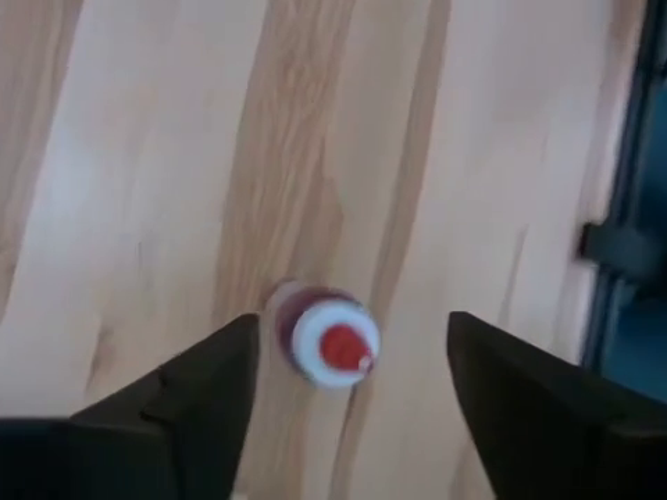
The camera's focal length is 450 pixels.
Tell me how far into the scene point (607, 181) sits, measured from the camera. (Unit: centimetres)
28.5

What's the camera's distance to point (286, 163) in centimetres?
23.7

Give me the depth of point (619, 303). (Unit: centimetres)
28.8

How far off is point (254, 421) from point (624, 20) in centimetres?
32.6

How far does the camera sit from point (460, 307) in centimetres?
26.3

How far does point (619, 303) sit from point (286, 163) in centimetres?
22.5

